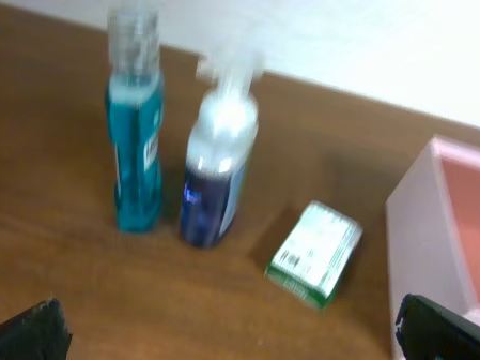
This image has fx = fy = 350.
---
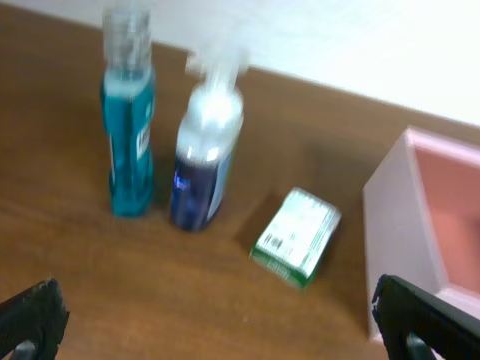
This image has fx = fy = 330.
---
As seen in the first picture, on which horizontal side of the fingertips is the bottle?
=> Left.
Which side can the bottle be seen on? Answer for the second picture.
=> Left.
